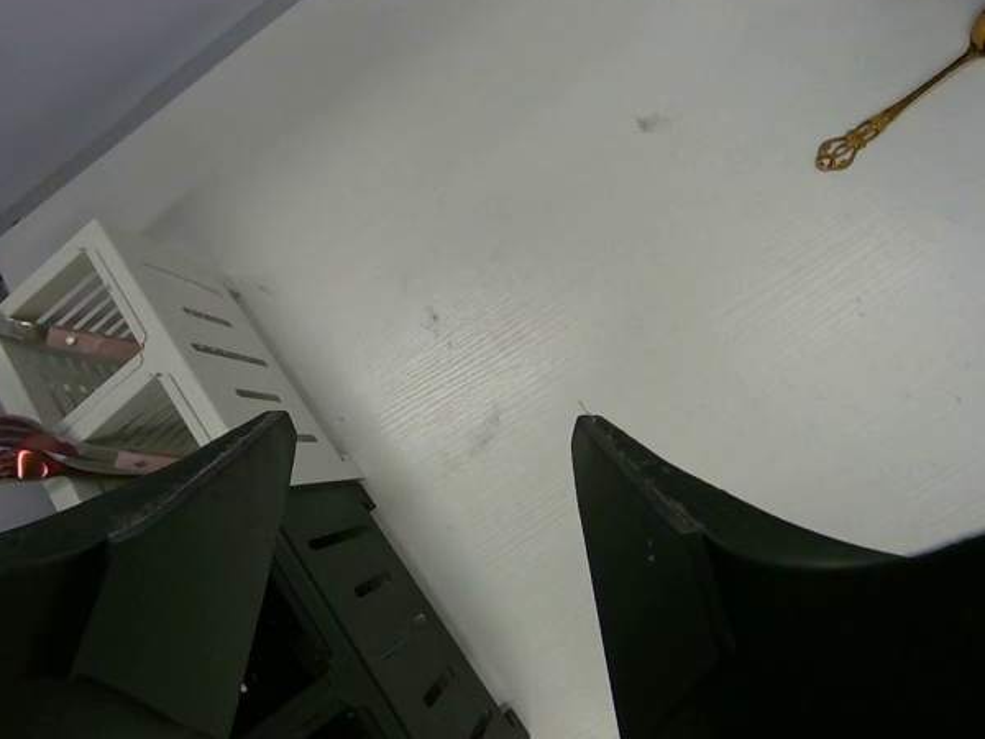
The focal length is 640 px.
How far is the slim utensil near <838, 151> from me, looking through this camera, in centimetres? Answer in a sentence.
That's 39 cm.

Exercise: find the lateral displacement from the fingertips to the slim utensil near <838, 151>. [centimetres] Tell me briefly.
Probably 24 cm to the right.

